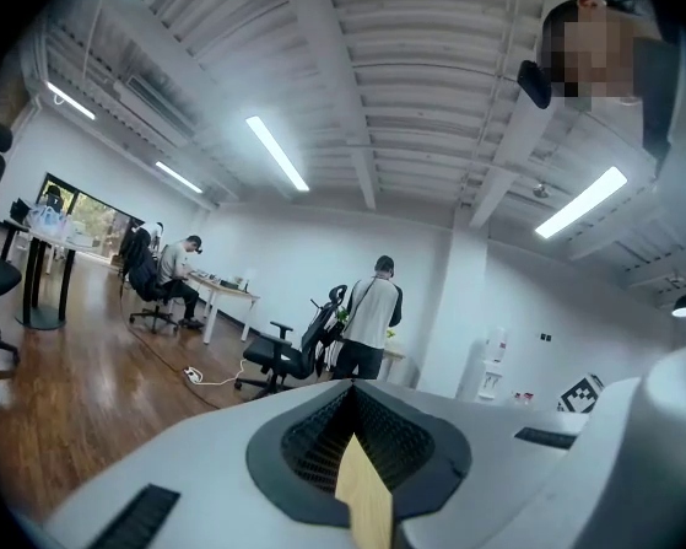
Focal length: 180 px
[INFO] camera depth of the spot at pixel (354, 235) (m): 3.0
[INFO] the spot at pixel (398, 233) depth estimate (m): 2.8
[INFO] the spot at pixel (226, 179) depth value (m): 3.7
